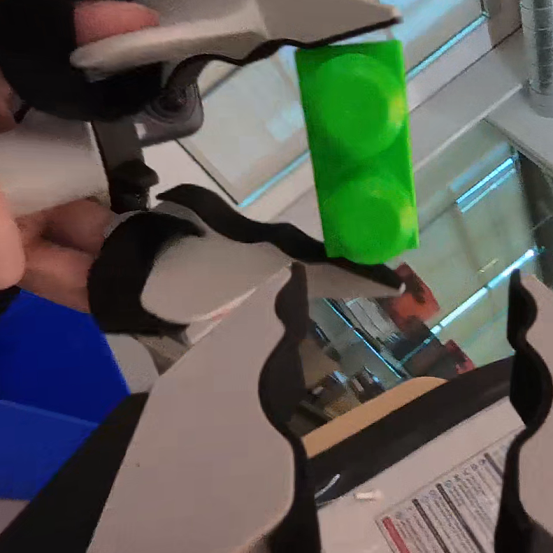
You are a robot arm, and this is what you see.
Q1. Which sits closer to the camera, the point at [127, 315] or the point at [218, 69], in this frame? Use a full sentence.
A1. Depth-wise, of the point at [127, 315] and the point at [218, 69], the nearer is the point at [127, 315].

Q2. Depth estimate for the point at [383, 470], please. Use a full sentence.
A2. The camera sees the point at [383, 470] at a depth of 52.3 cm.

Q3. Depth to the point at [248, 278], please. Use a full sentence.
A3. The depth of the point at [248, 278] is 19.3 cm.

Q4. How far away does the point at [435, 401] sit from the point where this was shot? Use a full sentence.
A4. The camera sees the point at [435, 401] at a depth of 55.9 cm.

Q5. farther from camera: the point at [476, 523] or the point at [49, 498]? Use a full sentence.
A5. Of the point at [476, 523] and the point at [49, 498], the one with the larger depth is the point at [476, 523].

